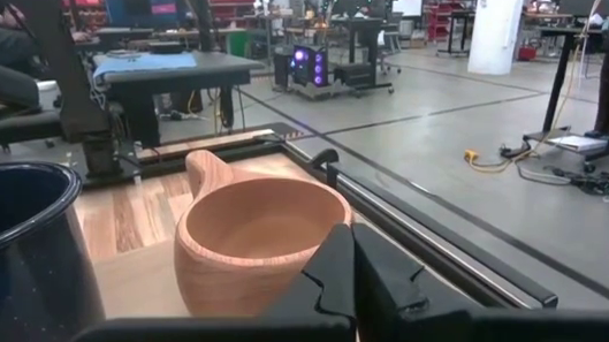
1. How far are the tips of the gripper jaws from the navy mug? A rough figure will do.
132mm
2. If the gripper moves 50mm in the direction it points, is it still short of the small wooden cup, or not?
yes
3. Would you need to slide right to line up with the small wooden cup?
no
